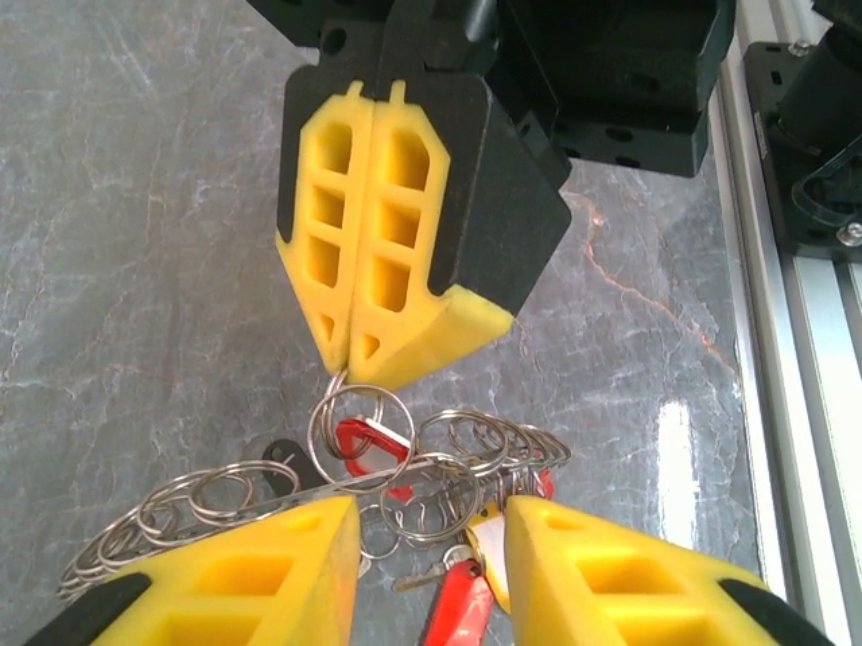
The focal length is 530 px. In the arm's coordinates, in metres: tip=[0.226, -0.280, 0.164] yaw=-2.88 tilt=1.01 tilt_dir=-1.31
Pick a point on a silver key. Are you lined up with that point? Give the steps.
Silver key: pixel (462, 552)
Going straight down, the gripper lands at: (437, 595)
Error right in the picture ≈ 0.012 m
Error up in the picture ≈ 0.018 m
Picture right, in the arm's axes = (cos(yaw), sin(yaw)) = (cos(-2.88), sin(-2.88)) = (-0.966, -0.259)
Picture up, in the arm's axes = (-sin(yaw), cos(yaw)) = (0.259, -0.966)
Move = error right × picture right + error up × picture up = 0.012 × (-0.966, -0.259) + 0.018 × (0.259, -0.966) = (-0.007, -0.020) m
New position = tip + move = (0.226, -0.280) + (-0.007, -0.020) = (0.219, -0.300) m
Distance to move = √((-0.007)² + (-0.020)²) = 0.021 m
Lined up (within 0.02 m)? 0.021 ≥ 0.02, so no
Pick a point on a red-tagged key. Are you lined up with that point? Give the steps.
Red-tagged key: pixel (462, 613)
Going straight down, the gripper lands at: (437, 595)
Error right in the picture ≈ 0.011 m
Error up in the picture ≈ -0.006 m
Picture right, in the arm's axes = (cos(yaw), sin(yaw)) = (cos(-2.88), sin(-2.88)) = (-0.966, -0.259)
Picture up, in the arm's axes = (-sin(yaw), cos(yaw)) = (0.259, -0.966)
Move = error right × picture right + error up × picture up = 0.011 × (-0.966, -0.259) + (-0.006) × (0.259, -0.966) = (-0.012, 0.003) m
New position = tip + move = (0.226, -0.280) + (-0.012, 0.003) = (0.214, -0.277) m
Distance to move = √((-0.012)² + 0.003²) = 0.012 m
Lined up (within 0.02 m)? 0.012 < 0.02, so yes
